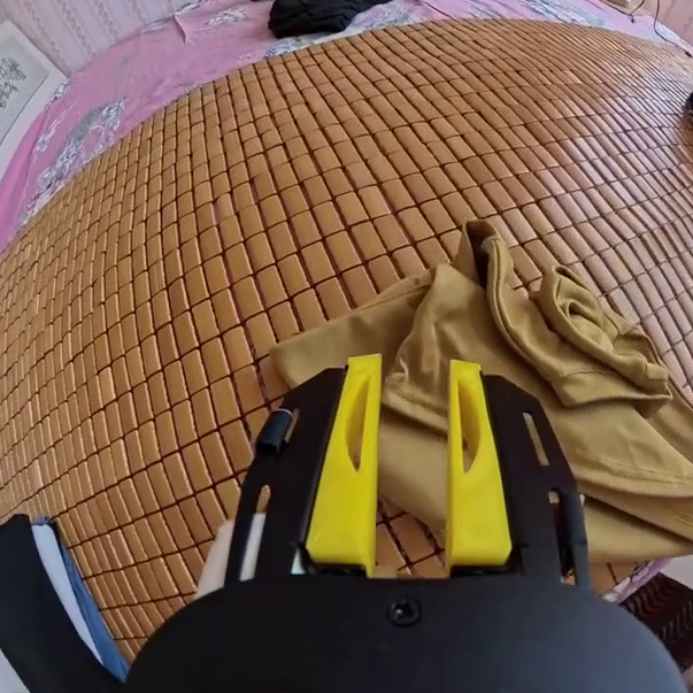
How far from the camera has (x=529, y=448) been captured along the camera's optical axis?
0.242ft

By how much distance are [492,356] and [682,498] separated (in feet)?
0.69

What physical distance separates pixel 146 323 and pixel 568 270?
0.41m

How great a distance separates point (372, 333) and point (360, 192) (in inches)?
5.96

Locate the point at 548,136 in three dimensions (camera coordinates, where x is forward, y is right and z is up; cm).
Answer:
(29.9, 23.5, 26.8)

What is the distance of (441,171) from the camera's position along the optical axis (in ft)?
0.98

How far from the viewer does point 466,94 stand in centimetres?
33.7

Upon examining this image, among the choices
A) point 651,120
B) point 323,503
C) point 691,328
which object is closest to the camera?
point 323,503

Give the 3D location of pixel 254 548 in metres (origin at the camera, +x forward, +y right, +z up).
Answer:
(0.063, -0.022, -0.044)

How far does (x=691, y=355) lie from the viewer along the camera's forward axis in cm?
19.9

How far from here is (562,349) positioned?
0.673 ft

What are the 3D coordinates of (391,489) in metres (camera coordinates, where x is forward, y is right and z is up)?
(0.214, 0.029, -0.100)

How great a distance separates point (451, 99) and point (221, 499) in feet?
1.68

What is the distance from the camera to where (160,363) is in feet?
0.98

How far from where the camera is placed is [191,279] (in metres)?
0.31

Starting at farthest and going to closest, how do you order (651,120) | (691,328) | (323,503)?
(651,120) > (691,328) > (323,503)

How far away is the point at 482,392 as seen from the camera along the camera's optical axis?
9.4 centimetres

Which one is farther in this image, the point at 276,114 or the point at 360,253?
the point at 276,114

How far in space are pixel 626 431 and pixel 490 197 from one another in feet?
0.83

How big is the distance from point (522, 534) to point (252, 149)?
1.445 feet

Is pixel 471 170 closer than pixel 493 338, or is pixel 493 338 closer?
pixel 493 338

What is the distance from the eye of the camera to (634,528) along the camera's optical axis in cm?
16.8
